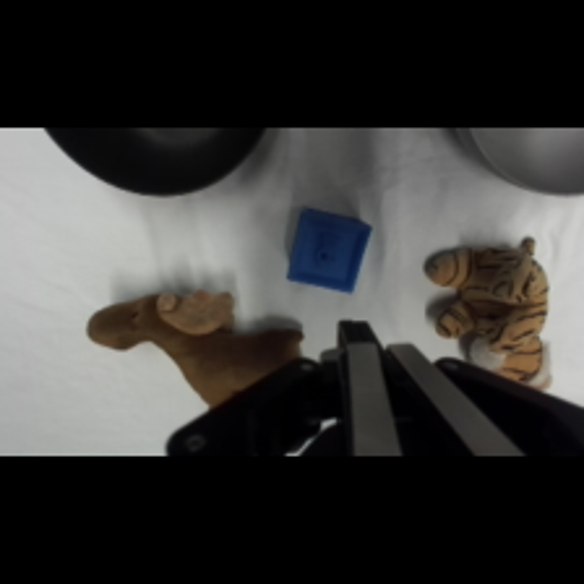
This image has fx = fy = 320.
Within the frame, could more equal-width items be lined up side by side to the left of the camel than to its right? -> no
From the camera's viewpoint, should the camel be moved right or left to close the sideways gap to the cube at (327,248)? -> right
